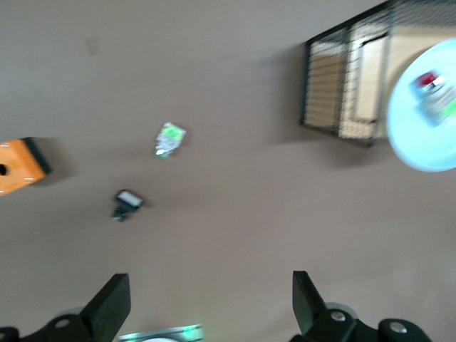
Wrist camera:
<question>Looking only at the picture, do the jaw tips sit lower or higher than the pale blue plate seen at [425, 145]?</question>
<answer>Lower.</answer>
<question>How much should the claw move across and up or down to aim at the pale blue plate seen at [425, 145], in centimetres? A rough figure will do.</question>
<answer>Right: 31 cm; up: 8 cm.</answer>
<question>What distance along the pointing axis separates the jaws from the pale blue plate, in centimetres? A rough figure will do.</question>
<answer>26 cm.</answer>
